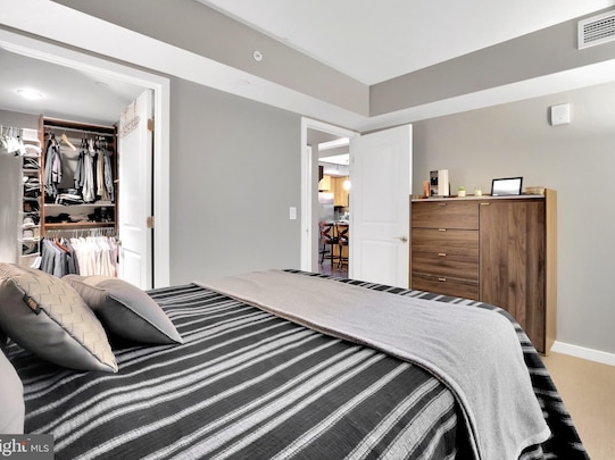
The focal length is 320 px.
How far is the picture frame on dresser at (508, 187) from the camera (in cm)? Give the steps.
Edges: (490, 187), (522, 186)
Physical size: about 28.4 cm
Size in the image = sqrt((522 - 490)^2 + (187 - 186)^2) = 32 px
Distance from the camera = focal length * physical size / size in the image = 320 * 28.4 / 32 = 284.0 cm
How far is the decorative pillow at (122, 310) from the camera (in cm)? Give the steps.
Edges: (64, 277), (182, 342)
Physical size: about 40.8 cm
Size in the image = sqrt((182 - 64)^2 + (342 - 277)^2) = 135 px
Distance from the camera = focal length * physical size / size in the image = 320 * 40.8 / 135 = 96.7 cm
